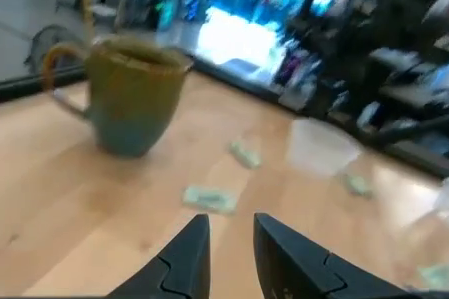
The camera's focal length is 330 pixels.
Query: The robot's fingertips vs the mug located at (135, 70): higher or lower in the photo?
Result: lower
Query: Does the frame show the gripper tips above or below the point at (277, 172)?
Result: below
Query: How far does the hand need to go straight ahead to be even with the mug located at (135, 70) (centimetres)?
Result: 22.3
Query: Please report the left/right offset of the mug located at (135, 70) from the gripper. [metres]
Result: left 0.072
